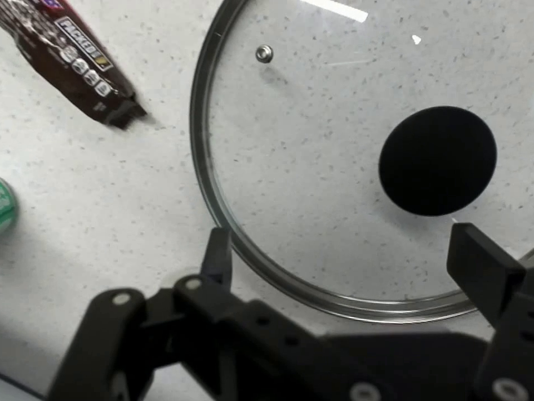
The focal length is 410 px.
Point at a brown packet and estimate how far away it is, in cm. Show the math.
Position in the image: (70, 67)
Endpoints: (39, 75), (89, 28)
Size in the image = √((89 - 39)² + (75 - 28)²) = 69 px
Physical size ≈ 4.0 cm
Depth = focal length · physical size / size in the image = 410 · 4.0 / 69 = 23.8 cm
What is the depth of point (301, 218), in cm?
29.3
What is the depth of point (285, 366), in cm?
7.6
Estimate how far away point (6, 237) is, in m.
0.312
